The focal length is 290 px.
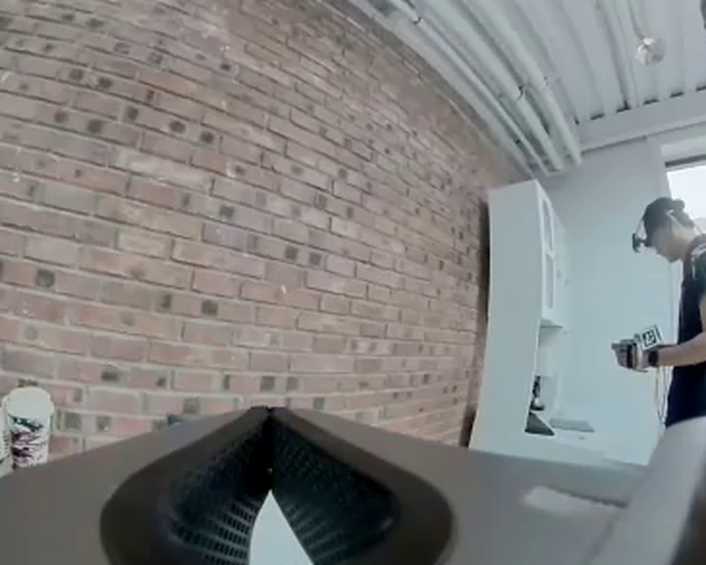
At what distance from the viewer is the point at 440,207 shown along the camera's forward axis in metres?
1.25

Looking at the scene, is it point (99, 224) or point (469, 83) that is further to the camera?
point (469, 83)

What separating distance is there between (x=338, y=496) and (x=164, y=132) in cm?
71.1

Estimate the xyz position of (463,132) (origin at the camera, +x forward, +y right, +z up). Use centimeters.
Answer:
(150.4, 62.9, 78.8)

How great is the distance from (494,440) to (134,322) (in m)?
1.49

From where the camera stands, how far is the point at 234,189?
0.63 m

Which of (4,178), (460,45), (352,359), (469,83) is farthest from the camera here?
(469,83)

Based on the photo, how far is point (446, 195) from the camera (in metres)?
1.29

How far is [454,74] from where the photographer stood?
4.730ft

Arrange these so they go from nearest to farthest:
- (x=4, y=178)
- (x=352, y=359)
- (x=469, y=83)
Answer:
(x=4, y=178), (x=352, y=359), (x=469, y=83)

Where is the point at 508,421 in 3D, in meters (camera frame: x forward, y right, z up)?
(1.241, 0.711, -0.602)

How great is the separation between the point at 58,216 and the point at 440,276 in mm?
1249

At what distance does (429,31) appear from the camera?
3.667 ft

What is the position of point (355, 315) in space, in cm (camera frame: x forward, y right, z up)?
(89.0, 1.0, -9.8)

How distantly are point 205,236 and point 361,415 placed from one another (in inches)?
28.27

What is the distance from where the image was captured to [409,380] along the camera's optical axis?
1.08 metres

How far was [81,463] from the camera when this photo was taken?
4.8 centimetres

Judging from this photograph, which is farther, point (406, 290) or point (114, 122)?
point (406, 290)

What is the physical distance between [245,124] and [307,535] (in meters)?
0.79

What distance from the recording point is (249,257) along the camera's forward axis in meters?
0.66

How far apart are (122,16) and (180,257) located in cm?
65.2

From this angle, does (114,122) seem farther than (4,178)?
Yes

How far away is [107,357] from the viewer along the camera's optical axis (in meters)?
0.43
